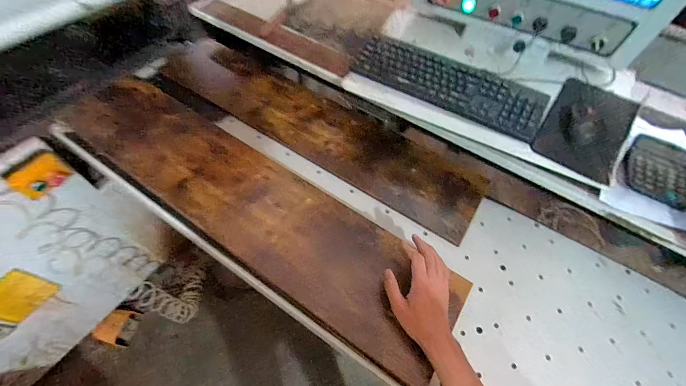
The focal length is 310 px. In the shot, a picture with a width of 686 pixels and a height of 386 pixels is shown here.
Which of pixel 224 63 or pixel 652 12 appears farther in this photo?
pixel 224 63

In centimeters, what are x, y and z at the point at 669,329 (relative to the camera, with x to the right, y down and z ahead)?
(64.5, 27.0, 60.5)

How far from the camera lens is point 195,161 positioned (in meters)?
0.69

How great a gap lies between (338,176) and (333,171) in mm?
22

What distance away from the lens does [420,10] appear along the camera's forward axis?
75.4cm

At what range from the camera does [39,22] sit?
0.59 m

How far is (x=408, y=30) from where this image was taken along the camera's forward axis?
0.80m

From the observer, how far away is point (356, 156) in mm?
799

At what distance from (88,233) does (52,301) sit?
25.4 cm

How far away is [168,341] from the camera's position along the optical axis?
132.5 cm

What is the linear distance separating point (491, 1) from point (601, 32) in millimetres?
221

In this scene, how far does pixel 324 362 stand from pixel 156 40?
4.549ft

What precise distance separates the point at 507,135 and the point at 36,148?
1.17 meters

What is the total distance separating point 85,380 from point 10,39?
4.151 ft

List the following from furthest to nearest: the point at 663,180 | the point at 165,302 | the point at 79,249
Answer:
the point at 165,302 > the point at 79,249 > the point at 663,180

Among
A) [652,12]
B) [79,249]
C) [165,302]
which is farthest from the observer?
[165,302]

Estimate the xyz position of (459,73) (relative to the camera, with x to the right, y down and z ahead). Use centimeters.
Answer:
(25.9, -26.6, 68.3)

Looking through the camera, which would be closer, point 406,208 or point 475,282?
point 475,282

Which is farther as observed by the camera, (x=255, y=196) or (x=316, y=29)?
(x=316, y=29)

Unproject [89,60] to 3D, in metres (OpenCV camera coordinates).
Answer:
(-0.782, -0.407, 0.944)

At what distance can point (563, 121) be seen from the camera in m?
0.62

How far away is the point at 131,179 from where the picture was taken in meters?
0.69

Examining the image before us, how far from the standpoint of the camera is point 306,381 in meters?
1.30
